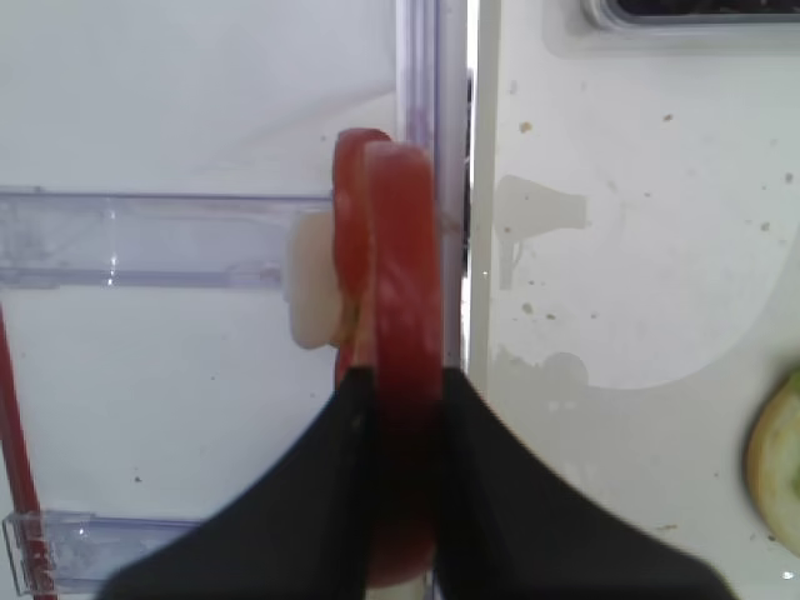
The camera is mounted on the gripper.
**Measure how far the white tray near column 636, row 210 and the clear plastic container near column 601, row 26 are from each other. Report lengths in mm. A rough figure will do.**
60

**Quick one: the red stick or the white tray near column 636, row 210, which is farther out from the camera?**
red stick

